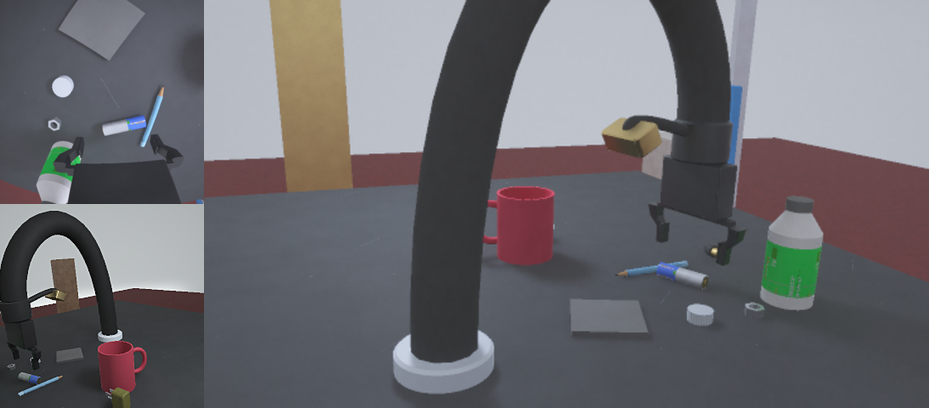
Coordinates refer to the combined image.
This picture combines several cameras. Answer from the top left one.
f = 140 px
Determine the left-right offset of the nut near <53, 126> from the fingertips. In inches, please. 4.0 in to the left
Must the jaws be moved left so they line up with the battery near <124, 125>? No
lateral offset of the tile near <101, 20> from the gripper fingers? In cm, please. 2.0 cm to the left
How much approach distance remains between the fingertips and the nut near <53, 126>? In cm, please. 4.2 cm
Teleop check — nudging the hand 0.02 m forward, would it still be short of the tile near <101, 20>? Yes
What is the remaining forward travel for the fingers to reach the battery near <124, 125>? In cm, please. 2.9 cm
